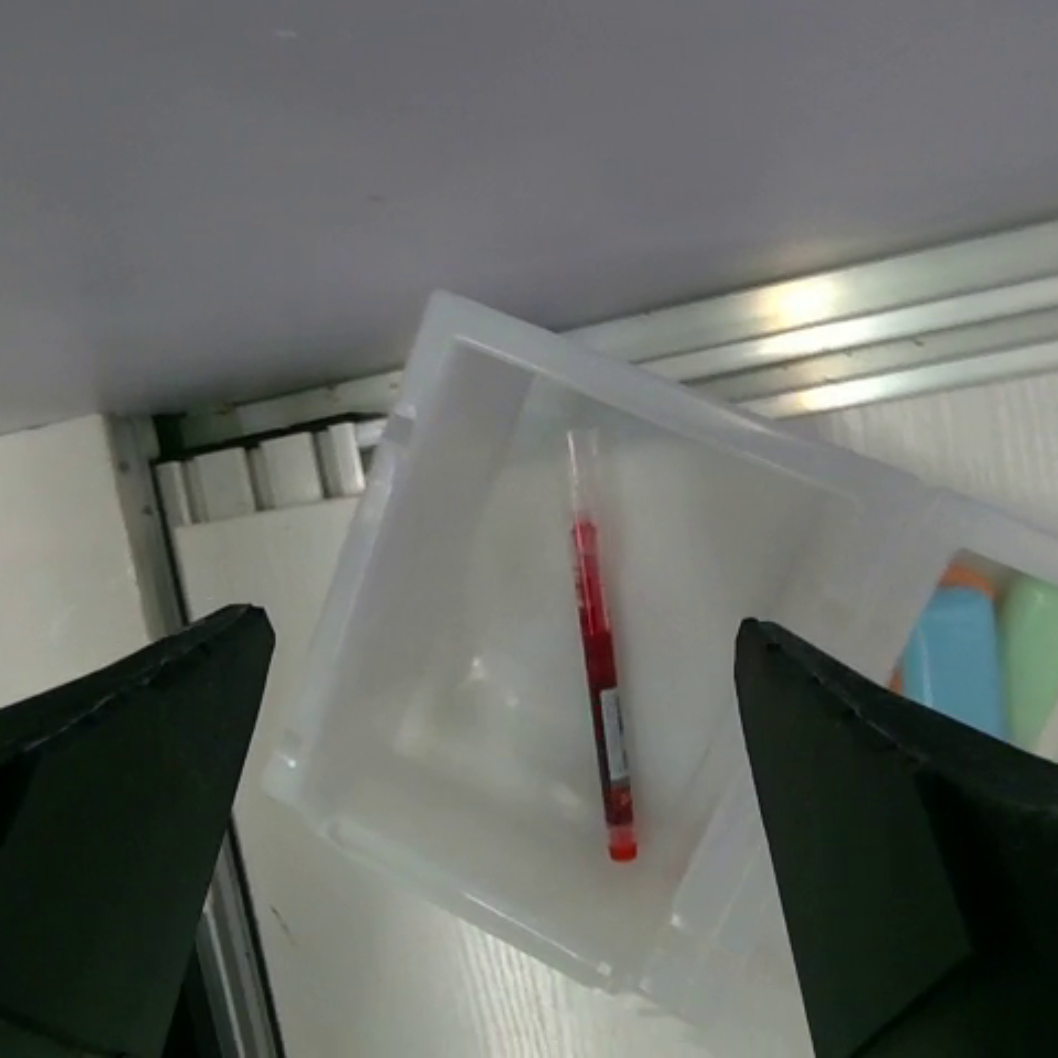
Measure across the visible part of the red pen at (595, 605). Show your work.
True size ~ 14.1 cm
Endpoints: (578, 428), (620, 860)
Apparent size = sqrt((620 - 578)**2 + (860 - 428)**2) = 434 px
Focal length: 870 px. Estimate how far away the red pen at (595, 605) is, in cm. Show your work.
Depth = focal length * true size / apparent size = 870 * 14.1 / 434 = 28.3 cm
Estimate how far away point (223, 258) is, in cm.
17.3
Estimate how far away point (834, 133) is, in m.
0.161
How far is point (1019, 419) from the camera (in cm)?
24.6
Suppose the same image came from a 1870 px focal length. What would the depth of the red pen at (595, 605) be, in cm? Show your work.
Depth = focal length * true size / apparent size = 1870 * 14.1 / 434 = 60.8 cm
